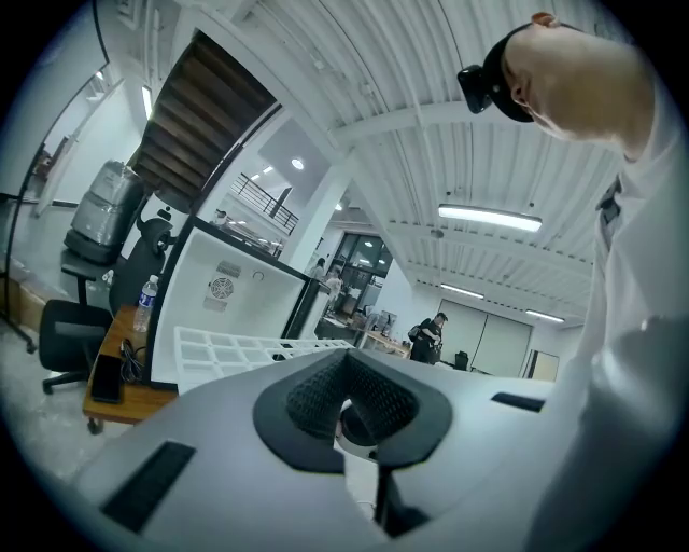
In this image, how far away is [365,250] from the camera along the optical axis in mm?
5360

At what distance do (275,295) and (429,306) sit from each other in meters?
5.173

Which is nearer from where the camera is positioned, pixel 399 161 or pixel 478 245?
pixel 399 161

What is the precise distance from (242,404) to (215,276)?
606mm

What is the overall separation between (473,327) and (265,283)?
6.037m

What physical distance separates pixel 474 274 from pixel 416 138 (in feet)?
11.035

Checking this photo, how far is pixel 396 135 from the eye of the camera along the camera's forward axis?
4.353 feet

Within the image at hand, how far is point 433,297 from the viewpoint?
4.771 metres

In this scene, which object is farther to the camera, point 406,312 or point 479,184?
point 406,312

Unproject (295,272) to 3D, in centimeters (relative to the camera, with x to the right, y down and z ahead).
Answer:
(-16.5, -0.5, 52.8)

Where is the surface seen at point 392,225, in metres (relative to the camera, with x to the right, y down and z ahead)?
(0.889, -0.898, 2.925)

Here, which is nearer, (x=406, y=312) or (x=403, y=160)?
(x=403, y=160)

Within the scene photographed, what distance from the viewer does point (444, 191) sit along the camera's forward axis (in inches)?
67.71

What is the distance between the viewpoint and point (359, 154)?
5.853 ft

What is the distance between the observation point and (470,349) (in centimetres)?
420.1

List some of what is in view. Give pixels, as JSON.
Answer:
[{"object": "shelf", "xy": [248, 347]}]

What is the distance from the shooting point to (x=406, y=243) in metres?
3.434

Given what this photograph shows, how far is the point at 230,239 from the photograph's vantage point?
343 millimetres
